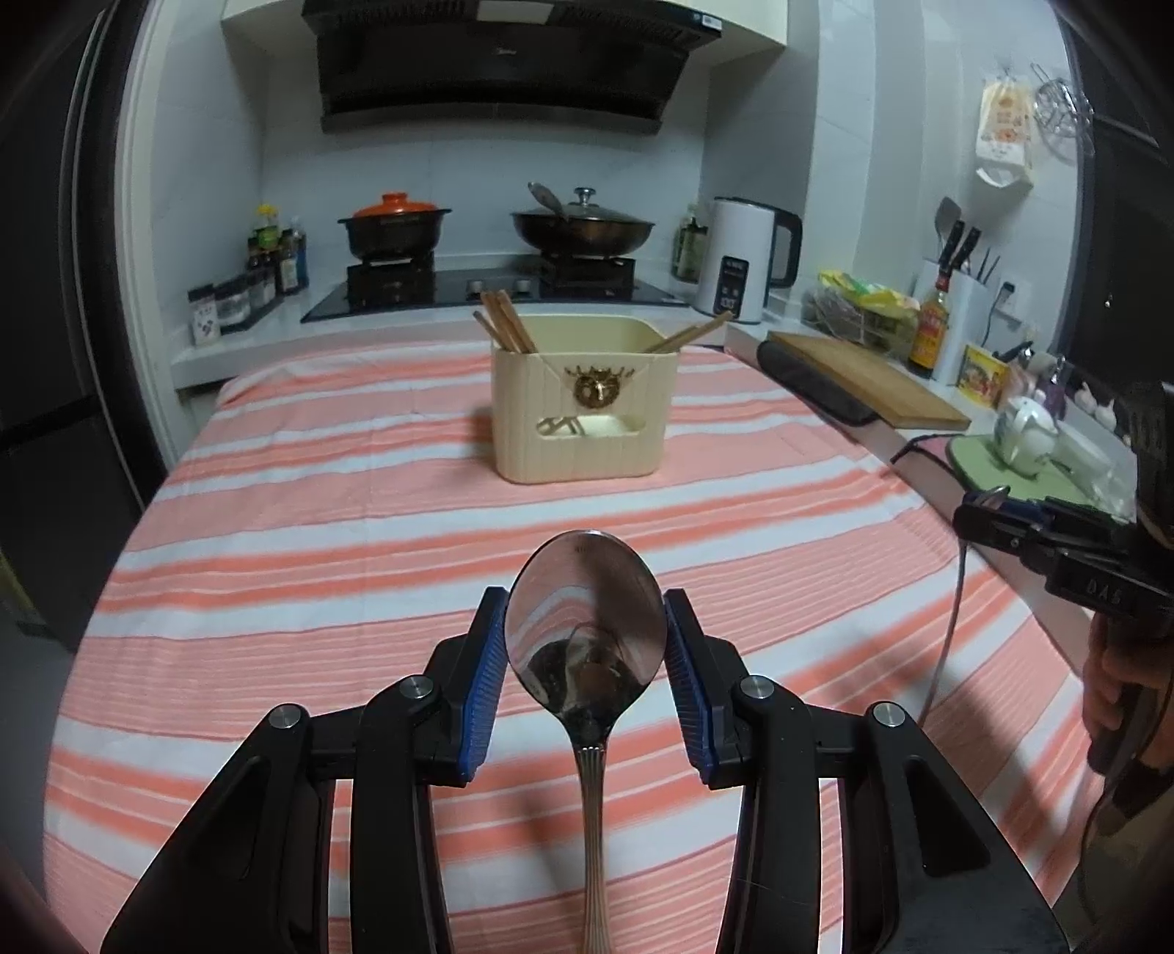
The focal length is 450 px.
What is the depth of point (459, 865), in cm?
15.4
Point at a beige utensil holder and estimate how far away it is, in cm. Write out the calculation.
Location: (588, 376)
Edge pixels: (492, 399), (671, 399)
Span in pixels = 671 - 492 = 179 px
Physical span: about 15.7 cm
Depth = focal length * physical span / span in pixels = 450 * 15.7 / 179 = 39.5 cm
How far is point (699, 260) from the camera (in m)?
1.168
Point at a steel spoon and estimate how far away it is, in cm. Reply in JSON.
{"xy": [585, 614], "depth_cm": 9.9}
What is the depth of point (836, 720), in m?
0.069
